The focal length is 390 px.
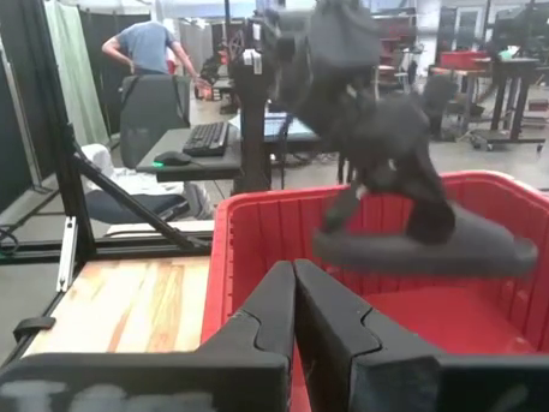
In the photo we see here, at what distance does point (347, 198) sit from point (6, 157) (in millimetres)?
3939

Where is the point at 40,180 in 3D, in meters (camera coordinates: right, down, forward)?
(-2.370, -0.255, 3.799)

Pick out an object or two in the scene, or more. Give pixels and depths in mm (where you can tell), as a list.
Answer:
- matte black slide (423, 248): 404 mm
- person (149, 48)

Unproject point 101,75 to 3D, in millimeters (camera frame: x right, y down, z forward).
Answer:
(-2000, -1512, 4382)

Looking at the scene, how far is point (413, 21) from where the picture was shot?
482.1 centimetres

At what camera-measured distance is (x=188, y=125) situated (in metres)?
2.008

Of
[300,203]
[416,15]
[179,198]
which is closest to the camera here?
[300,203]

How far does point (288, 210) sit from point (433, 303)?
275 mm

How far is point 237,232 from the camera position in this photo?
1.915 ft

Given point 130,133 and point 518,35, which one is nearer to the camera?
point 130,133

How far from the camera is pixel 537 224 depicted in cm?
51.7

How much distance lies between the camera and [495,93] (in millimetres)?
4748

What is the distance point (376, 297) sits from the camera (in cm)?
64.9

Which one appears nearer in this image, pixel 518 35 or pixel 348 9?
pixel 348 9

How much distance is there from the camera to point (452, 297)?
25.36 inches

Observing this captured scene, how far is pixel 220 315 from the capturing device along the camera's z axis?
1.114 ft

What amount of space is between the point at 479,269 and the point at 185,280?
1.746ft

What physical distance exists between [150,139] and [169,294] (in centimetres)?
144.5
